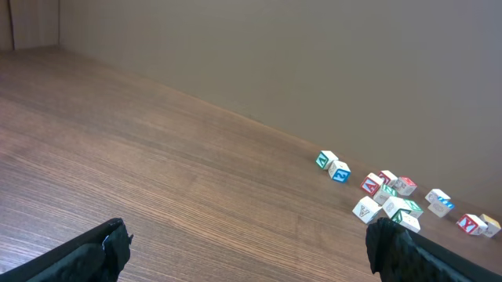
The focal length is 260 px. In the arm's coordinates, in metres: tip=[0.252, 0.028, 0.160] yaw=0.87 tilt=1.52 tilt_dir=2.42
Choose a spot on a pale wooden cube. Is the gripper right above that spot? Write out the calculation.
Pale wooden cube: at (366, 208)
Going straight down, the gripper lands: below the picture
Error right in the picture ~ 0.259 m
Error up in the picture ~ 0.250 m
Picture right, in the arm's axes = (cos(yaw), sin(yaw)) = (cos(0.87), sin(0.87)) = (0.645, 0.764)
Picture up, in the arm's axes = (-sin(yaw), cos(yaw)) = (-0.764, 0.645)
Move = error right * picture right + error up * picture up = 0.259 * (0.645, 0.764) + 0.250 * (-0.764, 0.645) = (-0.024, 0.359) m
New position = tip + move = (0.252, 0.028) + (-0.024, 0.359) = (0.228, 0.387) m
Distance to move = sqrt((-0.024)**2 + 0.359**2) = 0.360 m
Lined up (within 0.02 m)? 0.360 >= 0.02, so no
